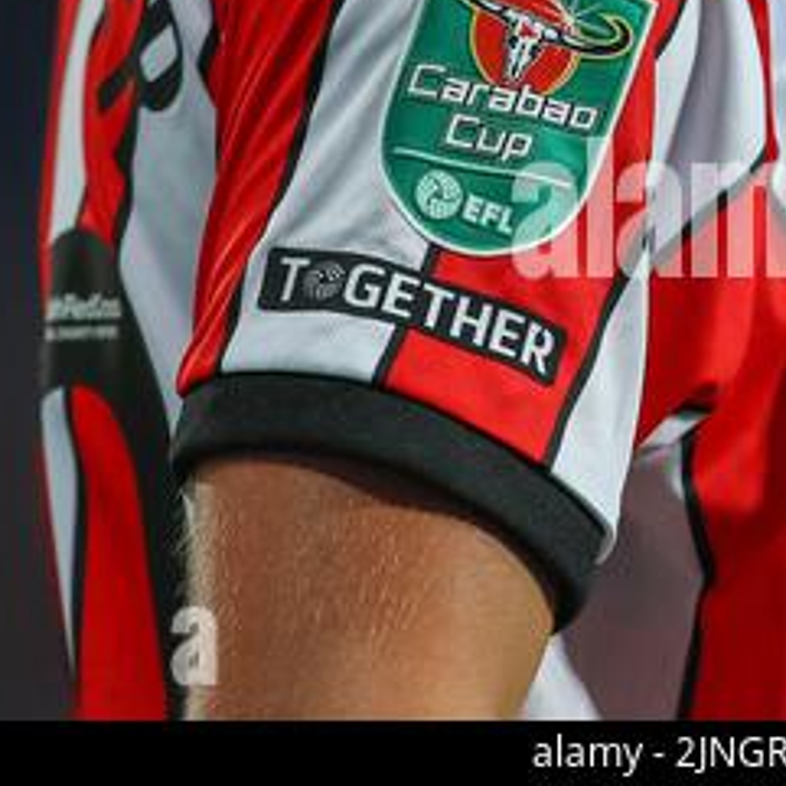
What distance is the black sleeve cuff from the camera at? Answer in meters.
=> Roughly 0.863 metres
